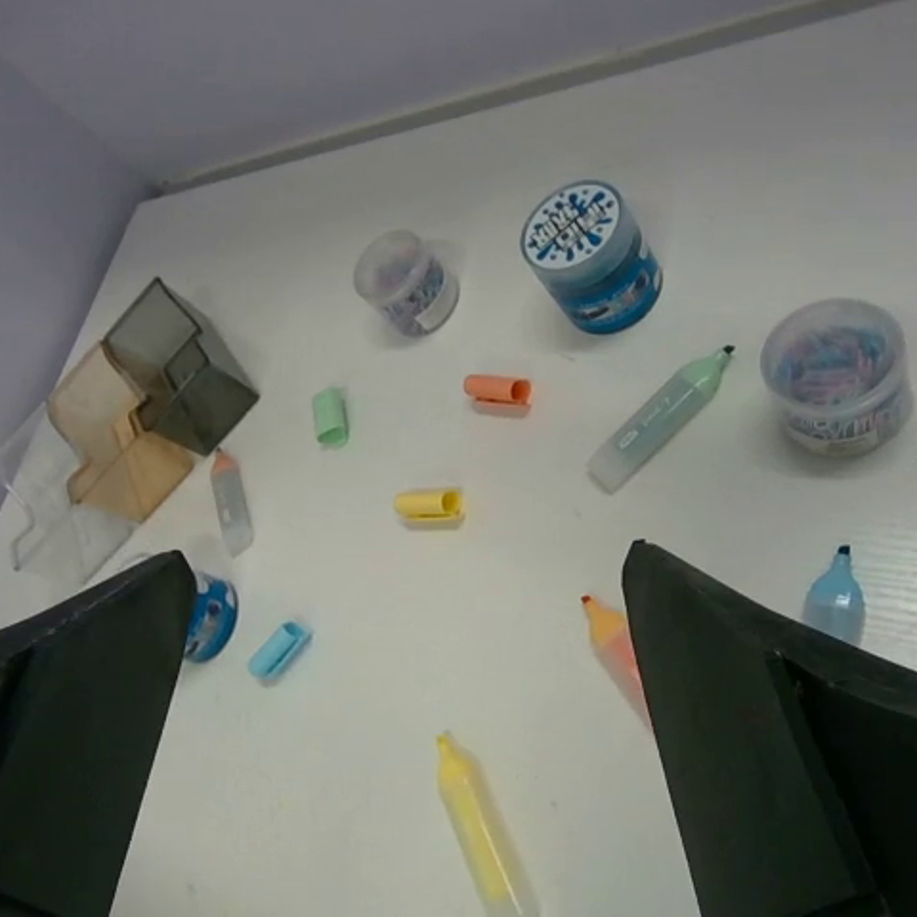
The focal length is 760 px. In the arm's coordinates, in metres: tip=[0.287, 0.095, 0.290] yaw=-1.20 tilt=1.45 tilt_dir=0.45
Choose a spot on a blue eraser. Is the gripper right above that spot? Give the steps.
Blue eraser: at (287, 640)
Where the gripper would land: (734, 764)
Offset right in the image ≈ -0.261 m
Offset up in the image ≈ 0.101 m
Image right, in the arm's axes = (cos(yaw), sin(yaw)) = (cos(-1.20), sin(-1.20)) = (0.362, -0.932)
Image up, in the arm's axes = (-sin(yaw), cos(yaw)) = (0.932, 0.362)
Move = offset right × image right + offset up × image up = -0.261 × (0.362, -0.932) + 0.101 × (0.932, 0.362) = (0.000, 0.280) m
New position = tip + move = (0.287, 0.095) + (0.000, 0.280) = (0.287, 0.375) m
Distance to move = √(0.000² + 0.280²) = 0.280 m
Lined up (within 0.02 m)? 0.280 ≥ 0.02, so no
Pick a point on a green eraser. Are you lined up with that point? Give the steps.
Green eraser: at (329, 402)
Where the gripper would land: (734, 764)
Offset right in the image ≈ -0.230 m
Offset up in the image ≈ 0.274 m
Image right, in the arm's axes = (cos(yaw), sin(yaw)) = (cos(-1.20), sin(-1.20)) = (0.362, -0.932)
Image up, in the arm's axes = (-sin(yaw), cos(yaw)) = (0.932, 0.362)
Move = offset right × image right + offset up × image up = -0.230 × (0.362, -0.932) + 0.274 × (0.932, 0.362) = (0.172, 0.314) m
New position = tip + move = (0.287, 0.095) + (0.172, 0.314) = (0.459, 0.409) m
Distance to move = √(0.172² + 0.314²) = 0.358 m
Lined up (within 0.02 m)? 0.358 ≥ 0.02, so no
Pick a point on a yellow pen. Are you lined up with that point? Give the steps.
Yellow pen: at (488, 845)
Where the gripper would land: (734, 764)
Offset right in the image ≈ -0.128 m
Offset up in the image ≈ -0.026 m
Image right, in the arm's axes = (cos(yaw), sin(yaw)) = (cos(-1.20), sin(-1.20)) = (0.362, -0.932)
Image up, in the arm's axes = (-sin(yaw), cos(yaw)) = (0.932, 0.362)
Move = offset right × image right + offset up × image up = -0.128 × (0.362, -0.932) + (-0.026) × (0.932, 0.362) = (-0.071, 0.110) m
New position = tip + move = (0.287, 0.095) + (-0.071, 0.110) = (0.216, 0.205) m
Distance to move = √((-0.071)² + 0.110²) = 0.131 m
Lined up (within 0.02 m)? 0.131 ≥ 0.02, so no
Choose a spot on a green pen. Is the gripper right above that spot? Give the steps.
Green pen: at (673, 405)
Where the gripper would land: (734, 764)
Offset right in the image ≈ 0.010 m (as if seen from straight overhead; perspective puts the point's pixel left of the landing spot)
Offset up in the image ≈ 0.183 m
Image right, in the arm's axes = (cos(yaw), sin(yaw)) = (cos(-1.20), sin(-1.20)) = (0.362, -0.932)
Image up, in the arm's axes = (-sin(yaw), cos(yaw)) = (0.932, 0.362)
Move = offset right × image right + offset up × image up = 0.010 × (0.362, -0.932) + 0.183 × (0.932, 0.362) = (0.174, 0.057) m
New position = tip + move = (0.287, 0.095) + (0.174, 0.057) = (0.461, 0.152) m
Distance to move = √(0.174² + 0.057²) = 0.183 m
Lined up (within 0.02 m)? 0.183 ≥ 0.02, so no
